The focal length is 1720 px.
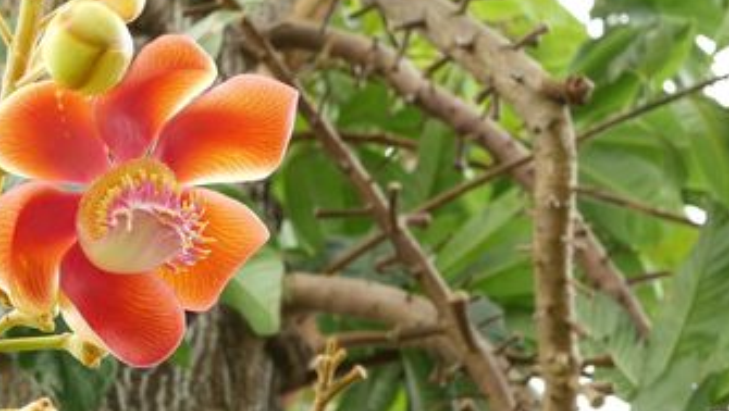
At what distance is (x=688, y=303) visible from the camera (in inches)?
61.4

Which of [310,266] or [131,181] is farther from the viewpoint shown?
[310,266]

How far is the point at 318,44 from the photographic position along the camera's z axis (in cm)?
200

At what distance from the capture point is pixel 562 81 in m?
1.41

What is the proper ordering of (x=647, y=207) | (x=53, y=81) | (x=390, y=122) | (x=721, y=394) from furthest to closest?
(x=390, y=122), (x=647, y=207), (x=721, y=394), (x=53, y=81)

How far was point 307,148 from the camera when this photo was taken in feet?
6.93

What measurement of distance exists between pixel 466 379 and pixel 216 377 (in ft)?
0.95

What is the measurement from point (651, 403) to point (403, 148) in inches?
28.6

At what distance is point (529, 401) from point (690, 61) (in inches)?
45.3

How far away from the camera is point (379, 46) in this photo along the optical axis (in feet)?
6.17

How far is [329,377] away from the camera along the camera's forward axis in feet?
2.53

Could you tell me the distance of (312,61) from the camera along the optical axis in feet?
6.91

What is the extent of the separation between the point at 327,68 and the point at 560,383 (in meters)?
0.97

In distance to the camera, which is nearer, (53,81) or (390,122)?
(53,81)

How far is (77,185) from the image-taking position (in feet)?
2.09

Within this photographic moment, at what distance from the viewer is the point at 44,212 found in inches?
24.5

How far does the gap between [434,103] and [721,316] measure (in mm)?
427

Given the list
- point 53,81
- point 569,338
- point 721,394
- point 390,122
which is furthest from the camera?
point 390,122

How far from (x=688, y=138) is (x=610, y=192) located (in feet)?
0.40

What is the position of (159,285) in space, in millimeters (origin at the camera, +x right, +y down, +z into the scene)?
(-79, 31, 660)

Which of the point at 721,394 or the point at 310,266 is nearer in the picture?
the point at 721,394

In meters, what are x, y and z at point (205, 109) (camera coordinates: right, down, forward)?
(-0.06, -0.04, 0.68)

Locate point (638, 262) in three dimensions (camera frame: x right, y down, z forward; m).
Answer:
(0.35, 0.07, 2.24)
